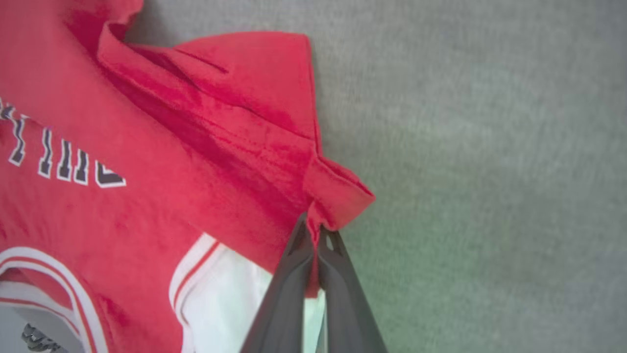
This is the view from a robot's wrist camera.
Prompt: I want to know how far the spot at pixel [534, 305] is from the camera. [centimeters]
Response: Its depth is about 11.0cm.

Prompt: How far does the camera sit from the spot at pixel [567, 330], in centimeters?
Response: Roughly 10.7cm from the viewpoint.

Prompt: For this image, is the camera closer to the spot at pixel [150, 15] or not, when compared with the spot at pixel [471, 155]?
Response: no

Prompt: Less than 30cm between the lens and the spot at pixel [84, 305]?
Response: yes

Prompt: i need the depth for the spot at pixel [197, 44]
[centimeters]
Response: The spot at pixel [197, 44] sits about 12.5cm away.

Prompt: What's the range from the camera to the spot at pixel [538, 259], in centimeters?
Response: Approximately 10.9cm.

